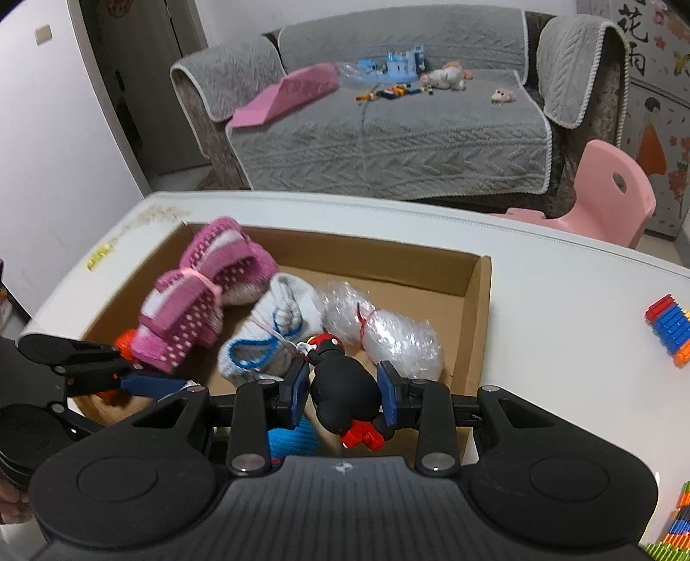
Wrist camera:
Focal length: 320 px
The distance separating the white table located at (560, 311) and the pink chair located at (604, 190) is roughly 46.3 cm.
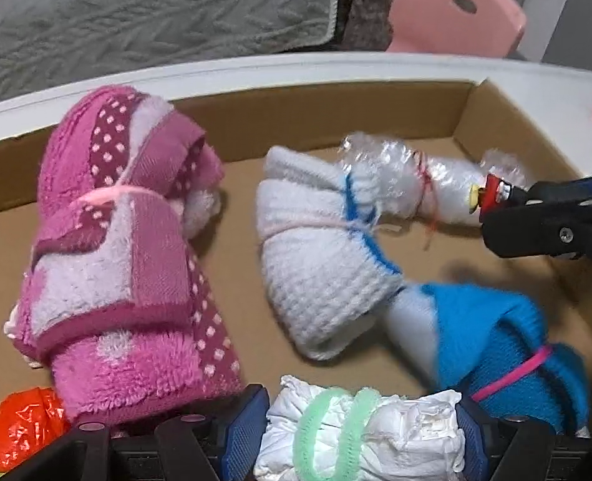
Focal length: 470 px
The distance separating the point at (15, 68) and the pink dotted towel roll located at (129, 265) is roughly 93.2 cm.
